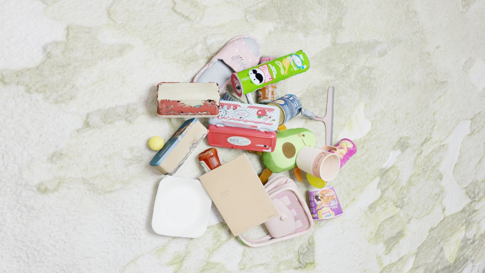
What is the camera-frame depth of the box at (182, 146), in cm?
95.0
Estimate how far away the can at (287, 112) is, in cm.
105.9
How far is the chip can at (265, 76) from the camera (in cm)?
103.1
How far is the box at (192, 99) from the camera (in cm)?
93.7
